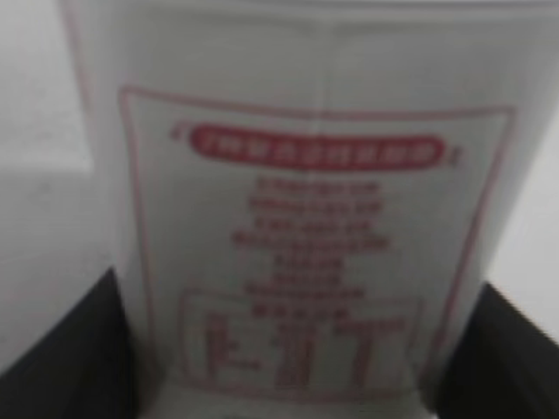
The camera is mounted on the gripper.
<question>Work out how the tool tip must move in its own frame to touch the bottle seen at (x=316, y=82).</question>
<answer>Right 0.2 cm, then up 5.1 cm, then back 3.2 cm</answer>
